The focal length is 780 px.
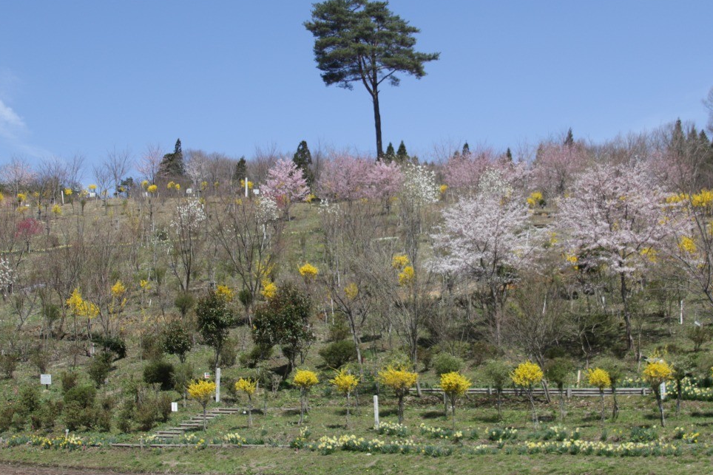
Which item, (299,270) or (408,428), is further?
(299,270)

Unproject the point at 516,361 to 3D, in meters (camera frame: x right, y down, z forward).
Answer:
(4.85, 3.76, 23.69)

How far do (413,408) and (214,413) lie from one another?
5.16 m

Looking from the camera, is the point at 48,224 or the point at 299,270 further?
the point at 48,224

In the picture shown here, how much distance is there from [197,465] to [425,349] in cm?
1039

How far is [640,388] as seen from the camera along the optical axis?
20.0 m

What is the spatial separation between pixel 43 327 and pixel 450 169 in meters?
28.4

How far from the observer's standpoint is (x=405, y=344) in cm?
2583

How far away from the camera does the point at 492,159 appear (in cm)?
4984

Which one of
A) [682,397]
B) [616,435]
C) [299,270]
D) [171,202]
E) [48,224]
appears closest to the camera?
[616,435]

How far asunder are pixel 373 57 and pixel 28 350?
27892 mm

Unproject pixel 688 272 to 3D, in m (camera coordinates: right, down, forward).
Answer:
(10.00, 1.05, 23.32)

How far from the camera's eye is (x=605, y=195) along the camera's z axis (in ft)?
85.2

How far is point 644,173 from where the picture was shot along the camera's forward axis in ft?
87.0

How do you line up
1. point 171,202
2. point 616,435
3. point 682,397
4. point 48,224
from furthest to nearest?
point 171,202 > point 48,224 > point 682,397 > point 616,435

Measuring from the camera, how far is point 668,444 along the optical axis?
1447 cm

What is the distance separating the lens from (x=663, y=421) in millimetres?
16062

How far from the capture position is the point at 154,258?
114ft

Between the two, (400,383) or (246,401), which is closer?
(400,383)

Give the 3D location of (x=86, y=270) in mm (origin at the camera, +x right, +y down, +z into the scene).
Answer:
(-10435, 1278, 30699)

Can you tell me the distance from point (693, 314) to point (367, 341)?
11311 mm

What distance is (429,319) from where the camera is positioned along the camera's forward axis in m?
25.8

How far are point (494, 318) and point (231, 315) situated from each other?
28.2ft
